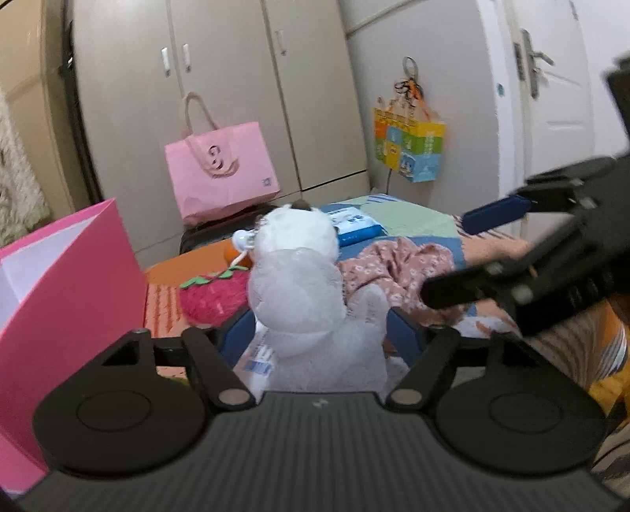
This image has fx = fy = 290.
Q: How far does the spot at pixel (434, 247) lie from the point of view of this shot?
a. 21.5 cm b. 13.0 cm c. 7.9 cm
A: a
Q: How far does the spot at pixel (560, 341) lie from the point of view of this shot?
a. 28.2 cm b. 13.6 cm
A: b
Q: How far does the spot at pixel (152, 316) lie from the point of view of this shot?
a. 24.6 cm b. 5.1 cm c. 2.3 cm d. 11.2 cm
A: a
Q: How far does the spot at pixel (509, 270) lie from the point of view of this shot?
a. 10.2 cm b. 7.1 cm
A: a
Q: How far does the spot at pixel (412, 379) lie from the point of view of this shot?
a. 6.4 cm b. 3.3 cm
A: a
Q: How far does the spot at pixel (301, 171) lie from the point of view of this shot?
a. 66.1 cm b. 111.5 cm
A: b
